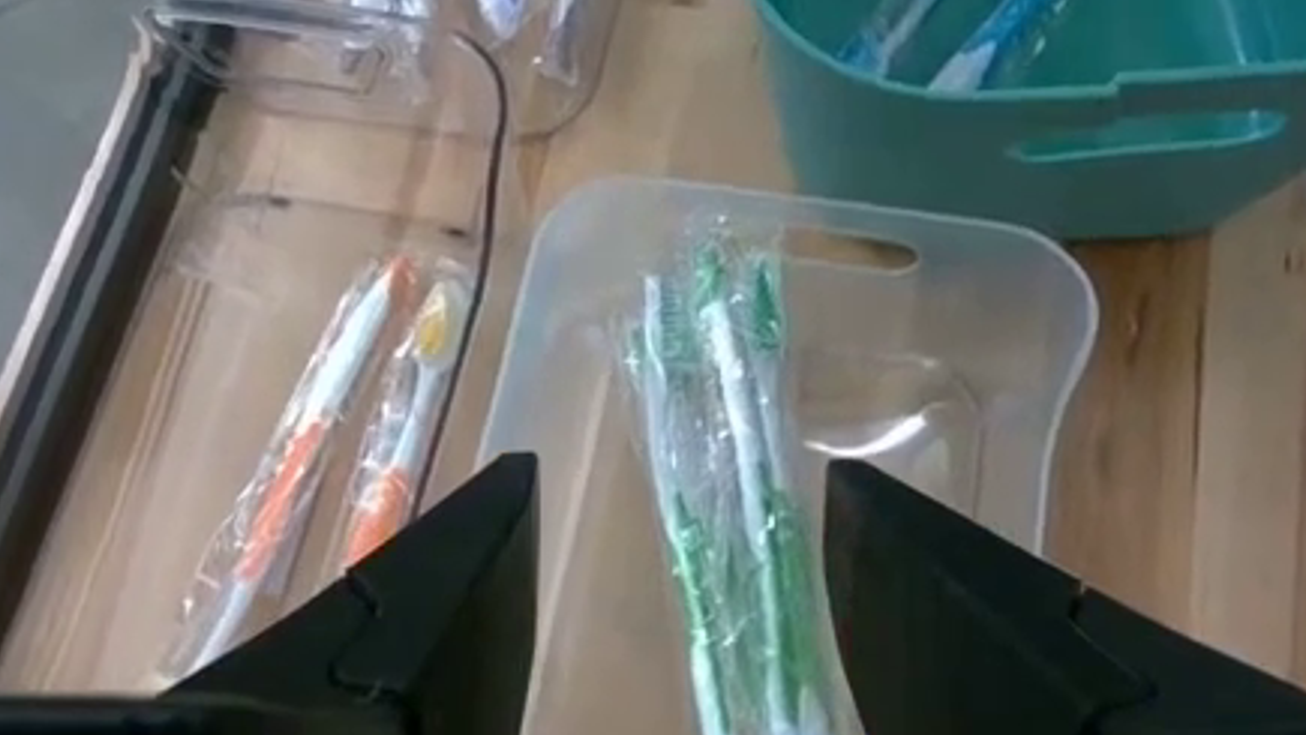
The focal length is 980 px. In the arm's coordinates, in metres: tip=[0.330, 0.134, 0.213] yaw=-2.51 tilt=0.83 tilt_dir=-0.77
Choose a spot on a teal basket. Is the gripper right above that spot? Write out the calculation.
Teal basket: pixel (1286, 7)
Spot straight below the gripper: (744, 692)
Offset right in the picture ≈ 0.187 m
Offset up in the picture ≈ 0.204 m
Picture right, in the arm's axes = (cos(yaw), sin(yaw)) = (cos(-2.51), sin(-2.51)) = (-0.807, -0.590)
Picture up, in the arm's axes = (-sin(yaw), cos(yaw)) = (0.590, -0.807)
Move = offset right * picture right + offset up * picture up = 0.187 * (-0.807, -0.590) + 0.204 * (0.590, -0.807) = (-0.031, -0.275) m
Target = tip + move = (0.330, 0.134) + (-0.031, -0.275) = (0.299, -0.141) m
Length of the move = sqrt((-0.031)^2 + (-0.275)^2) = 0.277 m
Lined up (within 0.02 m)? 0.277 >= 0.02, so no
